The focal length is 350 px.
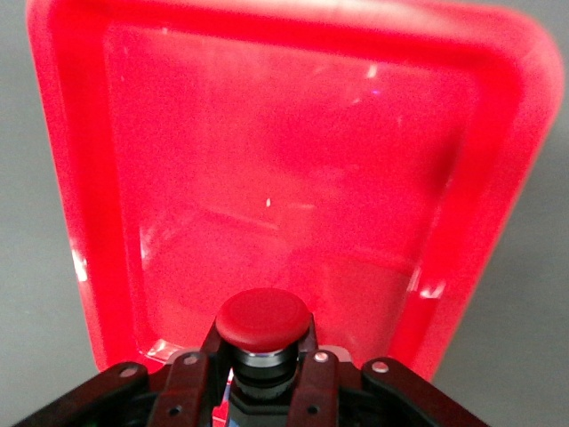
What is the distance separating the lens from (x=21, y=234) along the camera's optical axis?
30.5 cm

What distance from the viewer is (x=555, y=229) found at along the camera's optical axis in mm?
189

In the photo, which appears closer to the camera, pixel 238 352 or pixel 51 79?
pixel 238 352

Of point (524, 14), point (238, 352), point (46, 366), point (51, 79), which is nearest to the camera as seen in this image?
point (238, 352)

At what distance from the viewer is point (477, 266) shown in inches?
7.14

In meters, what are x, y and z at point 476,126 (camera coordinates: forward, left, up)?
(0.171, -0.094, 0.045)

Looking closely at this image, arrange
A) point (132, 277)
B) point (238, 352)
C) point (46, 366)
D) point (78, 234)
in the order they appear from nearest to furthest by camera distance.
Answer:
point (238, 352), point (78, 234), point (132, 277), point (46, 366)

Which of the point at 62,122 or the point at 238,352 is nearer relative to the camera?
the point at 238,352

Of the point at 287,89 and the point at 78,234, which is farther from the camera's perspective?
the point at 78,234

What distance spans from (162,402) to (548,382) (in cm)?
26.0

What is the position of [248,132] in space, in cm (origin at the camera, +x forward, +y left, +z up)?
(21.1, 2.4, 5.2)

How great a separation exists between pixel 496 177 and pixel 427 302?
87 millimetres

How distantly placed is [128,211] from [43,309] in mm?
179

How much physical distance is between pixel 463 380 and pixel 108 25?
0.332 metres

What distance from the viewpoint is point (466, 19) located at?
0.479 feet

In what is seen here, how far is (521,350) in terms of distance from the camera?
0.742 ft

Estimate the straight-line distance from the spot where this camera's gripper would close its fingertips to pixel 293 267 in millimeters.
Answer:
86

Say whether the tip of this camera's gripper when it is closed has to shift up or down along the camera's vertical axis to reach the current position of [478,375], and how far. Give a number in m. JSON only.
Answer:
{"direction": "down", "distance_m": 0.051}

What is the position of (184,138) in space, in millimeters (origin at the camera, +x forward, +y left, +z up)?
(224, 67, 51)

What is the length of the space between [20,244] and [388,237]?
32.2 cm

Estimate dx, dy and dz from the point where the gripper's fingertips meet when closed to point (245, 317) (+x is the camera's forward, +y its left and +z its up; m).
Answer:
(-0.027, 0.006, 0.022)

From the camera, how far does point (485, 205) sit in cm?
16.9

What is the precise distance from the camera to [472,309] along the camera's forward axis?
0.223 m

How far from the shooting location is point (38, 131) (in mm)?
252

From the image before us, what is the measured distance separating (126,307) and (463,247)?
0.903 feet

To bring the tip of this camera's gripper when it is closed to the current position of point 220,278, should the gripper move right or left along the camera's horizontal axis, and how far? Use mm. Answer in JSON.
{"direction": "left", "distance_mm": 42}

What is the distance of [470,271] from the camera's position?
18.4 centimetres
